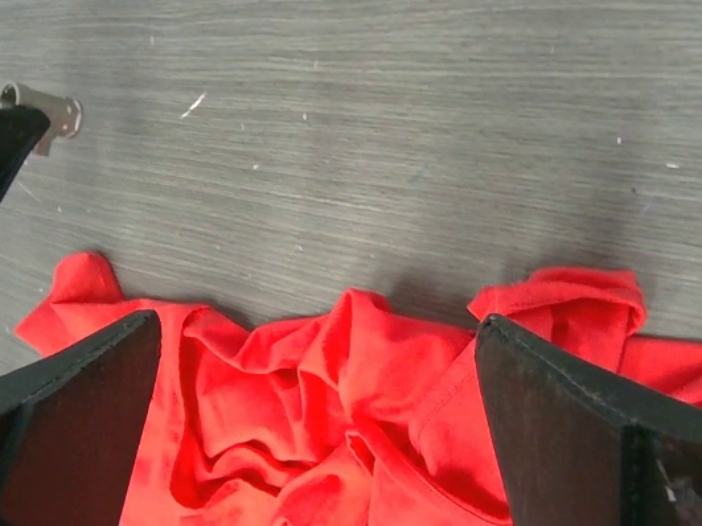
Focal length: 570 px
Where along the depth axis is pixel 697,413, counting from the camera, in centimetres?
Pixel 697,413 sits about 8.5 centimetres away.
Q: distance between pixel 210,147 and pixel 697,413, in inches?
About 11.9 inches apart.
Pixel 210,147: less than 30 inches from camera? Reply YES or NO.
YES.
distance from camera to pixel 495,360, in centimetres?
I'd estimate 13.5 centimetres.
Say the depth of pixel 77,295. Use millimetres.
Estimated at 382 millimetres.
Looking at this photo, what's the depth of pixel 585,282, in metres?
Somewhere near 0.222 metres.
